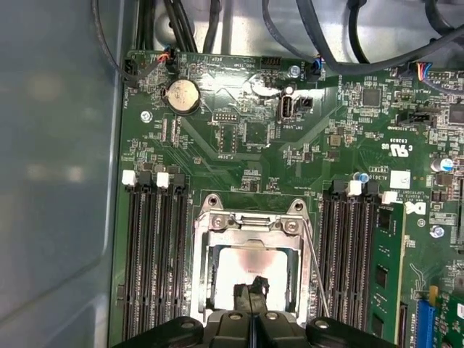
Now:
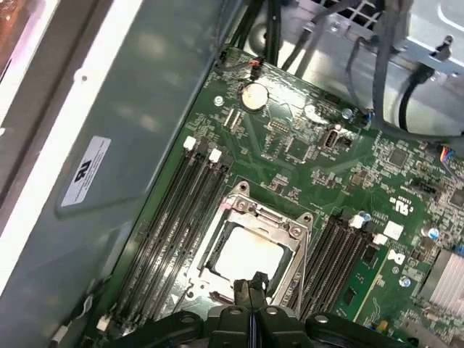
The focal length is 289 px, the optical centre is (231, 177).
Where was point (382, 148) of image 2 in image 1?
[349, 93]
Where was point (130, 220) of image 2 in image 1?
[102, 291]
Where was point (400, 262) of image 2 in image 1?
[423, 212]
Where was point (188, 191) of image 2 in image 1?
[153, 230]
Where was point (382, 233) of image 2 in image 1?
[389, 188]
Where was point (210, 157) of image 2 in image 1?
[158, 184]
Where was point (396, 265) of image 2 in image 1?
[420, 217]
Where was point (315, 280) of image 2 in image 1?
[336, 271]
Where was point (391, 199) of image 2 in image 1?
[383, 146]
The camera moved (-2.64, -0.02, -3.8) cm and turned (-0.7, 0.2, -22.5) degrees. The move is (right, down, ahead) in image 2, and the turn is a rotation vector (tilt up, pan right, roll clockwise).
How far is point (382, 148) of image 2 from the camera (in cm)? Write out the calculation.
Match in image 1: (349, 93)
Lens distortion: small
Corrected for the turn = (349, 93) rotated by (0.7, -0.2, 22.5) degrees = (372, 141)
Disparity in x = 372 - 382 = -10 px
Pixels from centre = 372 - 231 = 141 px
Depth = (focal length · move right - pixels from centre · move ahead) / disparity = (289 · (-2.64) - 141 · (-3.8)) / (-10) = (-762.96 - (-535.8)) / (-10) = -227.16 / (-10) = 22.7 cm
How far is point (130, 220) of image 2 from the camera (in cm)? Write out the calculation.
Match in image 1: (102, 291)
Lens distortion: small
Corrected for the turn = (102, 291) rotated by (0.7, -0.2, 22.5) degrees = (68, 229)
Disparity in x = 68 - 130 = -62 px
Pixels from centre = 68 - 231 = -163 px
Depth = (focal length · move right - pixels from centre · move ahead) / disparity = (289 · (-2.64) - (-163) · (-3.8)) / (-62) = (-762.96 - 619.4) / (-62) = -1382.36 / (-62) = 22.3 cm
